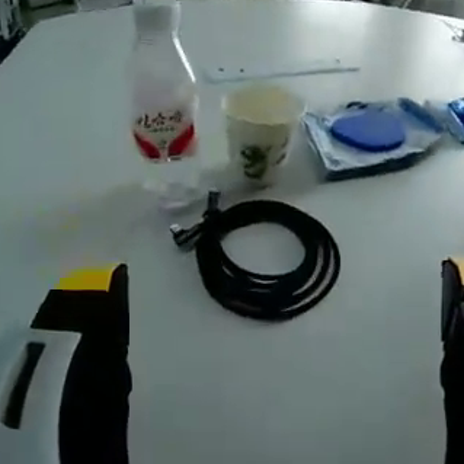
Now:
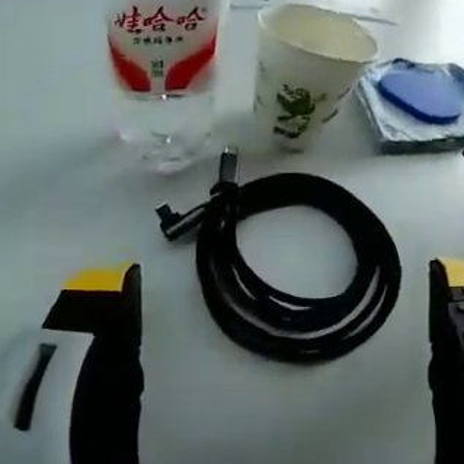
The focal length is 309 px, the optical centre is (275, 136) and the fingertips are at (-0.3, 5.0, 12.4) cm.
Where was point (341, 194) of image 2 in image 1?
[293, 211]
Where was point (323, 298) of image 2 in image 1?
[284, 274]
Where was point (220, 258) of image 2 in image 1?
[212, 254]
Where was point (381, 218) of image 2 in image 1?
[325, 224]
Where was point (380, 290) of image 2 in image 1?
[325, 268]
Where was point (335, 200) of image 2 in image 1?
[288, 215]
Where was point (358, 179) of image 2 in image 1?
[311, 199]
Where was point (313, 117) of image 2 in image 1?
[268, 161]
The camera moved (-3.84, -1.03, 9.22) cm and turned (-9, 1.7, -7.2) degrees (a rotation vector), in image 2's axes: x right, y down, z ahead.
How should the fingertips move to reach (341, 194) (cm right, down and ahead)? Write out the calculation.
In image 1: (293, 211)
Lens distortion: small
Without the rotation = (293, 211) rotated by (9, -1.7, 7.2) degrees = (277, 162)
Disparity in x = 277 − 341 = -64 px
Pixels from centre = 277 − 275 = 2 px
Depth = (focal length × move right − pixels from centre × move ahead) ÷ disparity = (309 × (-3.84) − 2 × 9.22) ÷ (-64) = (-1186.56 − 18.44) ÷ (-64) = -1205 ÷ (-64) = 18.8 cm
Right of the camera ≈ 4.1 cm
Down from the camera ≈ 3.7 cm
Offset = (right, down, depth) − fingertips = (4.1, 3.7, 18.8) − (-0.3, 5.0, 12.4) = (4.4, -1.3, 6.4) cm
Between the fingers? no
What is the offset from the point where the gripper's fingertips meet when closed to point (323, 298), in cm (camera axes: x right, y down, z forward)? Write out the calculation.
In image 1: (284, 274)
Lens distortion: significant, but it mostly cancels in the depth
Without the rotation = (284, 274) rotated by (9, -1.7, 7.2) degrees = (261, 219)
Disparity in y = 219 − 298 = -79 px
Pixels from centre = 219 − 136 = 83 px
Depth = (focal length × move down − pixels from centre × move ahead) ÷ disparity = (309 × (-1.03) − 83 × 9.22) ÷ (-79) = (-318.27 − 765.26) ÷ (-79) = -1083.53 ÷ (-79) = 13.7 cm
Right of the camera ≈ 2.4 cm
Down from the camera ≈ 8.1 cm
Offset = (right, down, depth) − fingertips = (2.4, 8.1, 13.7) − (-0.3, 5.0, 12.4) = (2.7, 3.1, 1.3) cm
Between the fingers? no
